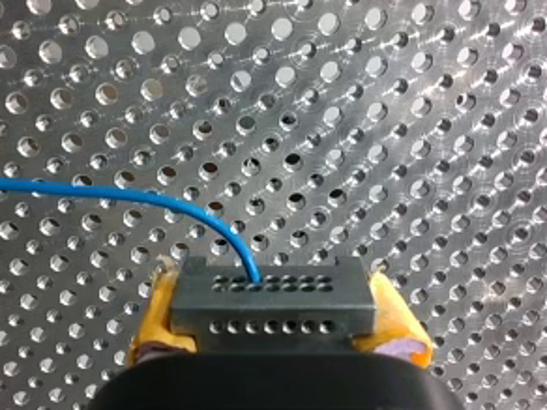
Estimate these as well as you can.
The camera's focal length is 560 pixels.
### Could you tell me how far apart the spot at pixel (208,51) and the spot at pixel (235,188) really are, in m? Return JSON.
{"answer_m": 0.065}

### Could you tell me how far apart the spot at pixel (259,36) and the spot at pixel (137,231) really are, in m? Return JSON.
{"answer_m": 0.109}

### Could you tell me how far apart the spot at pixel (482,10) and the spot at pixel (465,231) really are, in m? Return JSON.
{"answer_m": 0.104}

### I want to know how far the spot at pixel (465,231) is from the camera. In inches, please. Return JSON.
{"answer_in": 11.2}

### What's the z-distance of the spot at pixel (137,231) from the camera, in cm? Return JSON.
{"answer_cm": 27.6}

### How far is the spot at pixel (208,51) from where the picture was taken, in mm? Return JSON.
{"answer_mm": 247}

